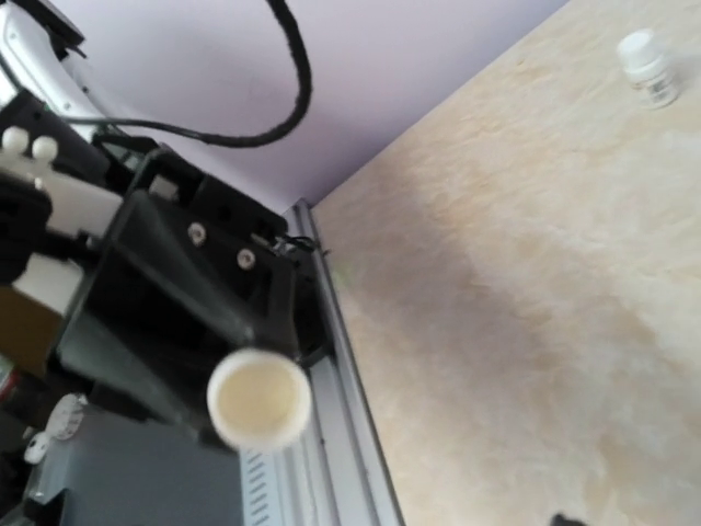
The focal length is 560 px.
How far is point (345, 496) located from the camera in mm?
372

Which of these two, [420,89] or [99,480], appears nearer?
[99,480]

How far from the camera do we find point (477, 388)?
14.36 inches

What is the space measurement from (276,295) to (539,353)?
225 mm

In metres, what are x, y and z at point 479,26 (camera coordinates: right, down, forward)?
(0.166, -0.294, 0.653)

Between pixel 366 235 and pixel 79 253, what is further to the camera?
pixel 366 235

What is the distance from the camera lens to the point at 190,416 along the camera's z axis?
0.141 metres

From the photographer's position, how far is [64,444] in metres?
0.752

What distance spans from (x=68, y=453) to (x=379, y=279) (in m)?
0.534

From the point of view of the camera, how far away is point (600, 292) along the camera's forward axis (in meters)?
0.346

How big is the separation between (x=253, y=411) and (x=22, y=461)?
868 millimetres

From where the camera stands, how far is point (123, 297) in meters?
0.188

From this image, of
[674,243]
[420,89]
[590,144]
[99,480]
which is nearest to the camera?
[674,243]

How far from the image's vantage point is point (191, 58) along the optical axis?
2.072 ft

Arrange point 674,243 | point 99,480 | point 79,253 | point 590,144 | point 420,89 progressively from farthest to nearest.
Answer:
point 420,89
point 99,480
point 590,144
point 674,243
point 79,253

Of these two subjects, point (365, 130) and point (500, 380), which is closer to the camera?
point (500, 380)

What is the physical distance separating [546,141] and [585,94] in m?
0.066

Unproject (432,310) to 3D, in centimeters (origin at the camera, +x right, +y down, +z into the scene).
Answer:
(7.0, 3.8, 44.4)

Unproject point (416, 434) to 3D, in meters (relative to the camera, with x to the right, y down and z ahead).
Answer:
(0.049, 0.117, 0.372)

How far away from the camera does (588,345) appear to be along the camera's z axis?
1.073 feet

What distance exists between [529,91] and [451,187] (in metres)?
0.142

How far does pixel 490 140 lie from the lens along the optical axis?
549 mm

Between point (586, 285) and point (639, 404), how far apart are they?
9.9 centimetres
